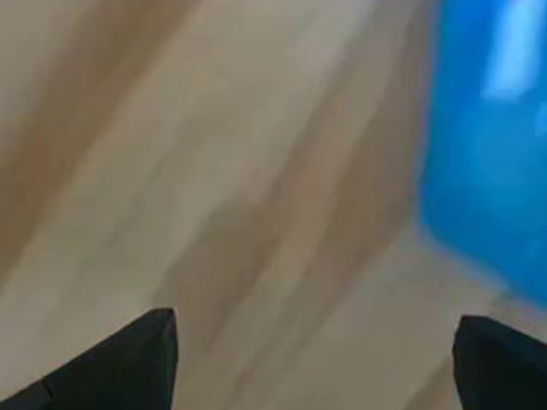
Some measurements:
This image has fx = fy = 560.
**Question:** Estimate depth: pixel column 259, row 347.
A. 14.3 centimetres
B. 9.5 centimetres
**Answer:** A

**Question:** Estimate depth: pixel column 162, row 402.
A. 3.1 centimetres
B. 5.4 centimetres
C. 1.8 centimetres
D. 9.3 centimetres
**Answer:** D

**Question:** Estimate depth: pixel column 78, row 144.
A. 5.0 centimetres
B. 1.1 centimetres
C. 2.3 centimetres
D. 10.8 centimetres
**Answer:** D

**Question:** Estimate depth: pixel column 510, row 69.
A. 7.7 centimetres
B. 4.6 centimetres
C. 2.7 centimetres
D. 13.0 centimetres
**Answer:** D

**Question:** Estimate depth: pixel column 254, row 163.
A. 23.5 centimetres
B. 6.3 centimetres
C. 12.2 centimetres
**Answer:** C

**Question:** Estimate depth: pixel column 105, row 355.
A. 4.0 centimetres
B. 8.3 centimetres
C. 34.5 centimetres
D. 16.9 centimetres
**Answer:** B

